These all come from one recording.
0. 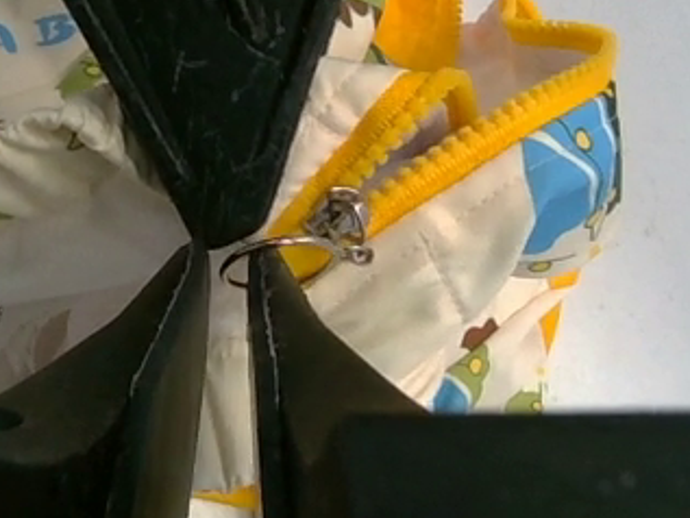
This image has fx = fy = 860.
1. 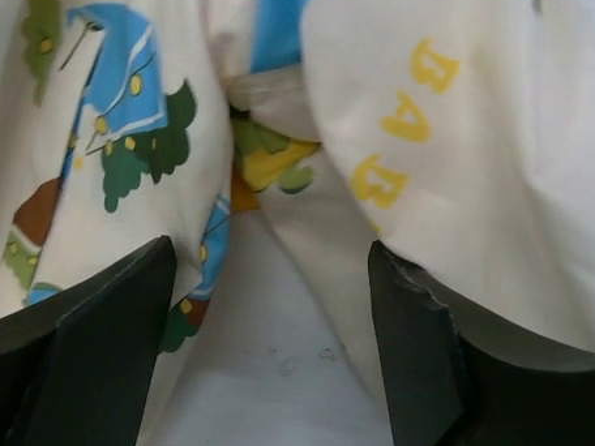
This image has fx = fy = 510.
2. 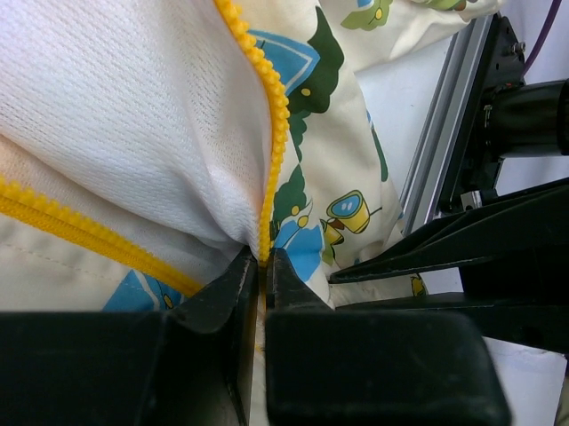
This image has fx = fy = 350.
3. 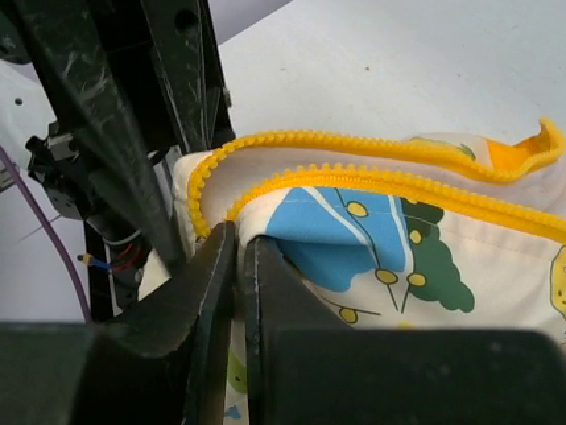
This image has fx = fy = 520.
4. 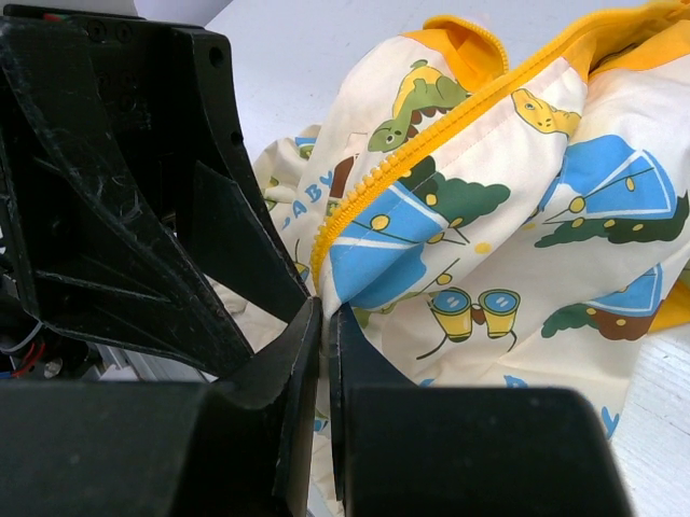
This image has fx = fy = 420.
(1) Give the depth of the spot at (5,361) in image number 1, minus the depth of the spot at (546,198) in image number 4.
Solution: -90mm
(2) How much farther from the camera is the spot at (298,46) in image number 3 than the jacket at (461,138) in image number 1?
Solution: 545mm
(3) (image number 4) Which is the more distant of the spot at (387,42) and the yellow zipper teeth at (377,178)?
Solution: the spot at (387,42)
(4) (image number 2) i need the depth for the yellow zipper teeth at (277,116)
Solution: around 114mm
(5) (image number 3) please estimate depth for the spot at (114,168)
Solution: around 169mm
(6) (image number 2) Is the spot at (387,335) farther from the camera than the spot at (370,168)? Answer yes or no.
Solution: no
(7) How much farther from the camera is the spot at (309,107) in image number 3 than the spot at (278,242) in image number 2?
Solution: 433mm
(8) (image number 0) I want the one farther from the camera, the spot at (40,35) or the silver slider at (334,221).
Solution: the spot at (40,35)
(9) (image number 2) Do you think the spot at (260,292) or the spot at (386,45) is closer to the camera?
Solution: the spot at (260,292)
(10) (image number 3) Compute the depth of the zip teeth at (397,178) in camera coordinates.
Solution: around 145mm
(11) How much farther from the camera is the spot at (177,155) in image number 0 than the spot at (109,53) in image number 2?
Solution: 37mm
